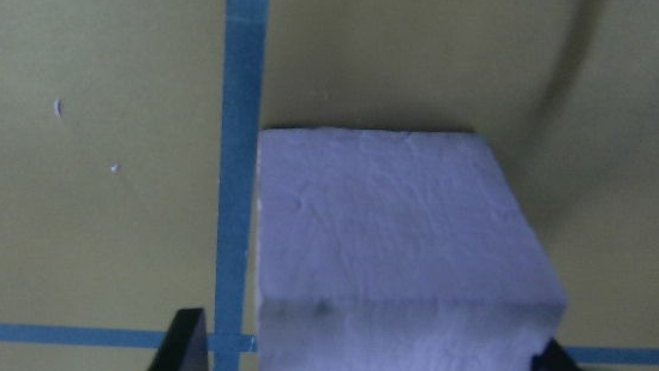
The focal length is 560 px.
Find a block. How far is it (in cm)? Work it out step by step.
Pixel: (401, 251)
Edges: (258, 267), (552, 267)
Span in pixels = 552 - 258 = 294 px
Physical span ≈ 6.0 cm
Distance from the camera = focal length · physical span / span in pixels = 560 · 6.0 / 294 = 11.4 cm
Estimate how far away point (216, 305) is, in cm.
19.6
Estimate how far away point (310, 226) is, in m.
0.12
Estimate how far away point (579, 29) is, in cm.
14.2
